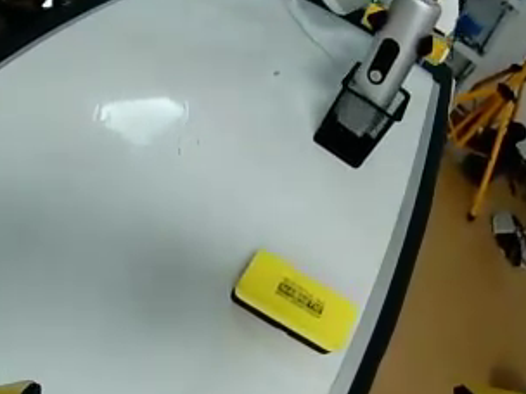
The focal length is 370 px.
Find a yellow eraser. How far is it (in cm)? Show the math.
Position in the image: (282, 294)
Endpoints: (244, 271), (348, 335)
Apparent size = √((348 - 244)² + (335 - 271)²) = 122 px
Physical size ≈ 11.0 cm
Depth = focal length · physical size / apparent size = 370 · 11.0 / 122 = 33.4 cm
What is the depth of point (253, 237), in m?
0.363
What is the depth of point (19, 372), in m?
0.246
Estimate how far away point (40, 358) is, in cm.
25.7
